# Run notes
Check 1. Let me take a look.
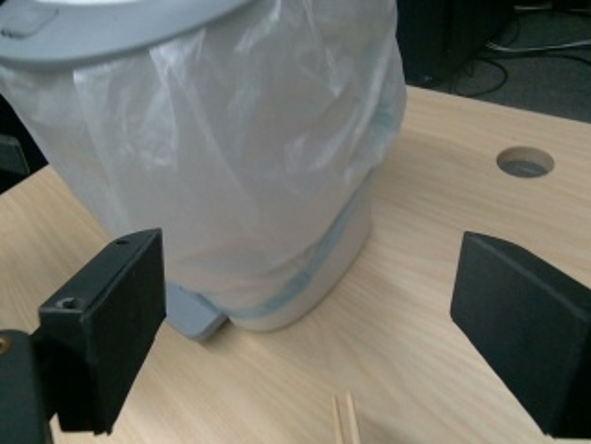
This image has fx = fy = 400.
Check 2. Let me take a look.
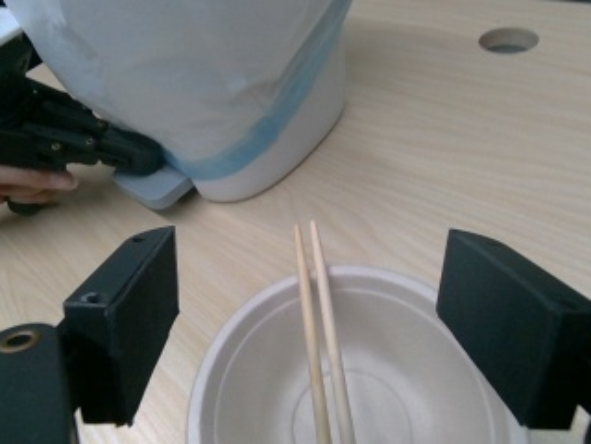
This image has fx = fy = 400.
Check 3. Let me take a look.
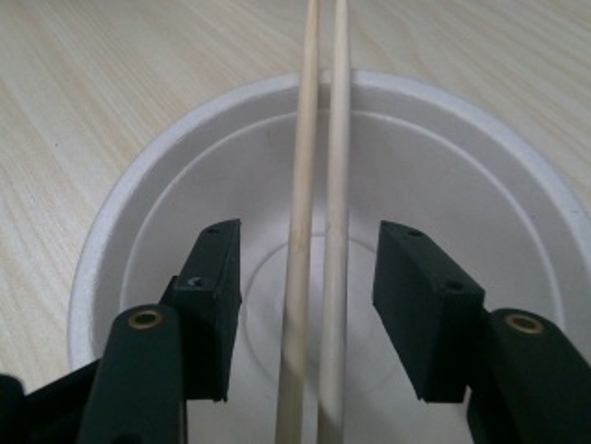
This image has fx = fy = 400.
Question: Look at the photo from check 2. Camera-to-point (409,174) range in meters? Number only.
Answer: 0.299

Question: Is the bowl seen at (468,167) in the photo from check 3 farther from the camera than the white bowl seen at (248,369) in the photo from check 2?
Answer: no

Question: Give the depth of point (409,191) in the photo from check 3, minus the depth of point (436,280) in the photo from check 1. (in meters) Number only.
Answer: -0.196

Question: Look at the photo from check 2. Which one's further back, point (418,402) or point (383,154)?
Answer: point (383,154)

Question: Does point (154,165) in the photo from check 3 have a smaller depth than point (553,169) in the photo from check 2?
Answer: yes

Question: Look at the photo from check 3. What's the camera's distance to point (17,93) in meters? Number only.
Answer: 0.177

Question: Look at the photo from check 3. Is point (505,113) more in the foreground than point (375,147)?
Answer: no

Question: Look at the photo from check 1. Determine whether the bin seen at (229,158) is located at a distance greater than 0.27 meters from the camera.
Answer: no

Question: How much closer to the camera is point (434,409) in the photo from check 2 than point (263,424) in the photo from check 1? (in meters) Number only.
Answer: 0.082

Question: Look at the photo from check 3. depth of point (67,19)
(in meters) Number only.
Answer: 0.193

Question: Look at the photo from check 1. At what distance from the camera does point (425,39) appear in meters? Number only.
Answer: 1.644

